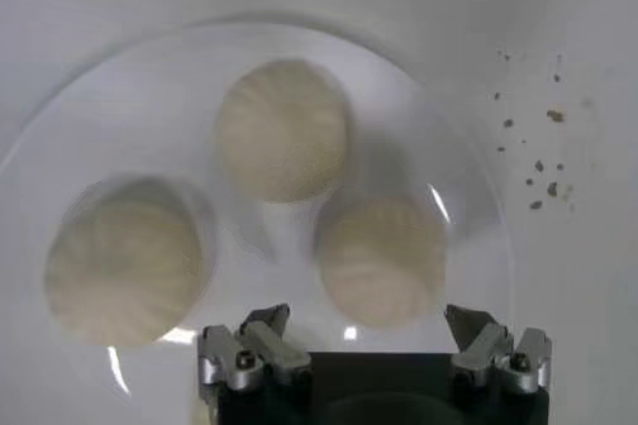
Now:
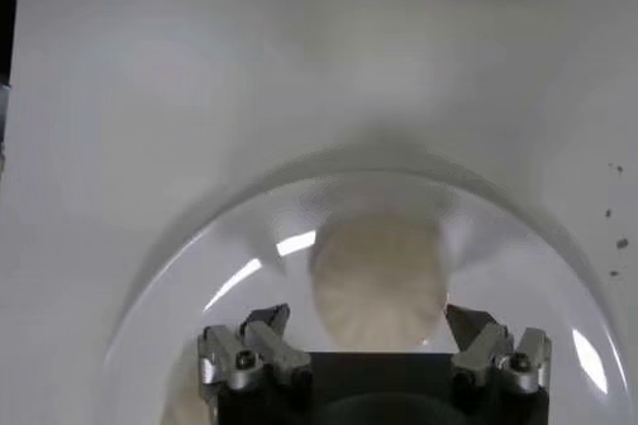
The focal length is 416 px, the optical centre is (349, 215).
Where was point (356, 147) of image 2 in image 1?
[265, 17]
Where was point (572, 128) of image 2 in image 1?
[466, 17]
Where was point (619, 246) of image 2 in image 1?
[506, 125]
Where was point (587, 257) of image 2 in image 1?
[478, 134]
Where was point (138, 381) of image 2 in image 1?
[27, 231]
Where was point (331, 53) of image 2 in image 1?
out of view
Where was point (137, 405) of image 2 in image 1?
[26, 257]
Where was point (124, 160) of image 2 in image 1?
[13, 7]
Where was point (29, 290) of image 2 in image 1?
out of view
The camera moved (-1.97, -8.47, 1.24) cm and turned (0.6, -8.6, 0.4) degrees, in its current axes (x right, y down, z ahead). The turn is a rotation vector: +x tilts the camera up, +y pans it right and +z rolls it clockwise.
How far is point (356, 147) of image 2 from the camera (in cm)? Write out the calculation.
In image 1: (265, 17)
Lens distortion: small
Without the rotation = (265, 17) rotated by (-0.6, 8.6, -0.4) degrees = (327, 26)
Disparity in y = 26 - 147 = -121 px
Pixels from centre = 26 - 215 = -189 px
Depth = (focal length * move down - pixels from centre * move ahead) / disparity = (416 * (-8.47) - (-189) * 1.24) / (-121) = (-3523.52 - (-234.36)) / (-121) = -3289.16 / (-121) = 27.2 cm
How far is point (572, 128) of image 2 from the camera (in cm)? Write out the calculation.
In image 1: (466, 17)
Lens distortion: small
Without the rotation = (466, 17) rotated by (-0.6, 8.6, -0.4) degrees = (535, 10)
Disparity in y = 10 - 128 = -118 px
Pixels from centre = 10 - 215 = -205 px
Depth = (focal length * move down - pixels from centre * move ahead) / disparity = (416 * (-8.47) - (-205) * 1.24) / (-118) = (-3523.52 - (-254.2)) / (-118) = -3269.32 / (-118) = 27.7 cm
